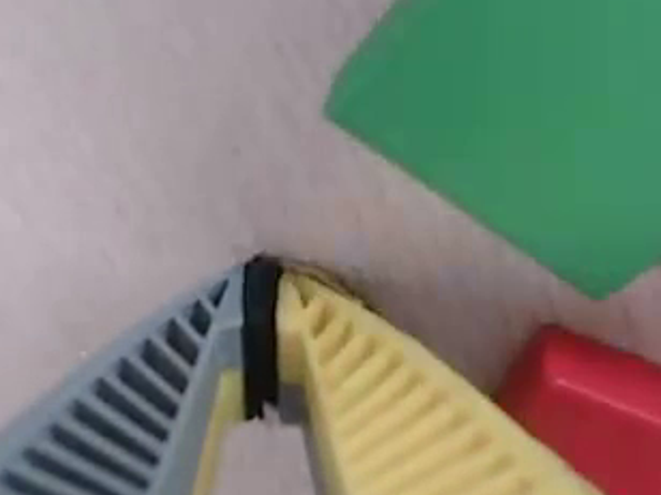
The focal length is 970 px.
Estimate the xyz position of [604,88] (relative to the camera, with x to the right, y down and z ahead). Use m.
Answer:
(0.024, -0.014, 0.085)

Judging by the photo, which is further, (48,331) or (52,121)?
(48,331)

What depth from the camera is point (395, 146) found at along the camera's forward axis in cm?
9.3

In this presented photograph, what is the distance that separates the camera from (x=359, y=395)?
3.87 inches

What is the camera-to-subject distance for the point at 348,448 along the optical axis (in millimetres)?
92

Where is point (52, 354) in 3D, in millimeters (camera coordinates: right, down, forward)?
(-38, 15, 137)

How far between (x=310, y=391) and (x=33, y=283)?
4.4cm

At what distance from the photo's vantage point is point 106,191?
11.3 cm

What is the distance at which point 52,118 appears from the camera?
0.353 ft

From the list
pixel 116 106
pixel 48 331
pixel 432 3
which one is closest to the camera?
pixel 432 3

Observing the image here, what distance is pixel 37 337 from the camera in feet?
0.442

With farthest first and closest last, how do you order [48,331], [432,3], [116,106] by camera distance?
[48,331] > [116,106] > [432,3]

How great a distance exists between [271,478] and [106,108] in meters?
0.061

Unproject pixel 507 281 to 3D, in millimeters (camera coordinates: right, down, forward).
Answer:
(20, 4, 111)

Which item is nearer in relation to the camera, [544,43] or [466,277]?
[544,43]

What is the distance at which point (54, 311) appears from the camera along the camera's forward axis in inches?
5.12

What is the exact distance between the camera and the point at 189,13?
94 millimetres

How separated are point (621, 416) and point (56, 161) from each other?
0.069 meters

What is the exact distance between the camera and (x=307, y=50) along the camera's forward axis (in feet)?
0.311

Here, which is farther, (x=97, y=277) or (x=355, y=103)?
(x=97, y=277)

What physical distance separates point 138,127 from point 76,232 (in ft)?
0.066

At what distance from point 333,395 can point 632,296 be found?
3.6 cm
